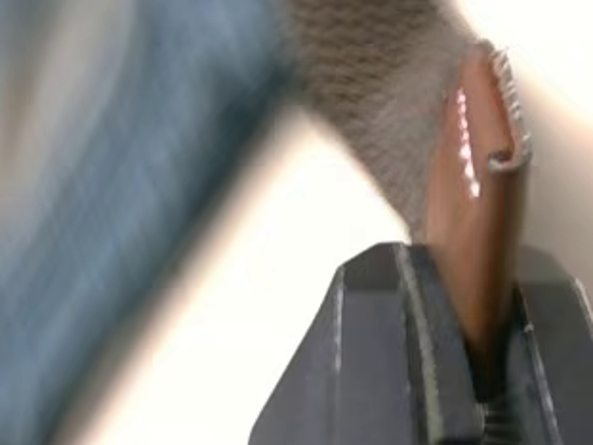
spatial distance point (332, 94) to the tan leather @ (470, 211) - 6.6 centimetres.
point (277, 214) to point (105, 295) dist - 6.8 centimetres.
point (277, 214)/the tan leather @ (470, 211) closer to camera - The tan leather @ (470, 211).
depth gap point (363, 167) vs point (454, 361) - 5.7 centimetres.
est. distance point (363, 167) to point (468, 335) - 5.6 centimetres.
